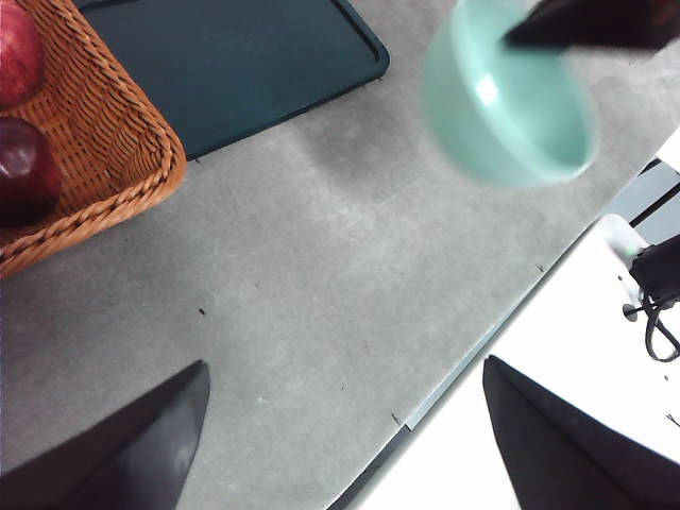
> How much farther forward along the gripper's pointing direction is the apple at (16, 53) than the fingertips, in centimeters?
Around 20.4 cm.
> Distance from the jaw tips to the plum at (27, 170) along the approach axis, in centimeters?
Around 16.5 cm.
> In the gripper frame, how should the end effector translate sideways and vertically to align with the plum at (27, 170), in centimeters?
18.0 cm to the left, 2.1 cm up.
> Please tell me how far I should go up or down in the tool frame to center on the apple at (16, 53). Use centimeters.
8.3 cm up.
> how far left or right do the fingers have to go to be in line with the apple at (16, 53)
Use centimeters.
19.8 cm to the left.
